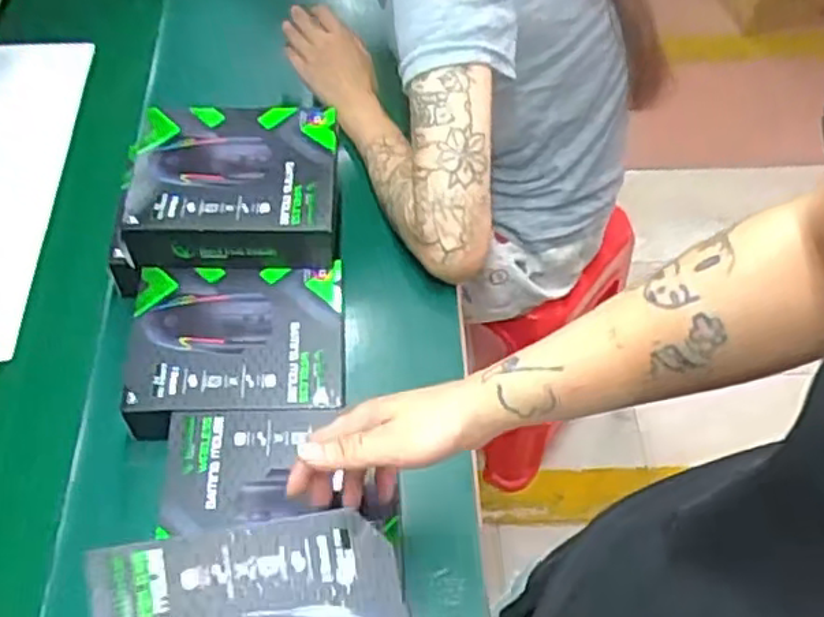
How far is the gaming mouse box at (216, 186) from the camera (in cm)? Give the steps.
Opposite edges: (124, 196), (338, 194)
Real size ≈ 20.0 cm
Size in the image = sqrt((338 - 124)^2 + (196 - 194)^2) = 214 px
Focal length ≈ 780 px
Distance from the camera = focal length * real size / size in the image = 780 * 20.0 / 214 = 72.9 cm
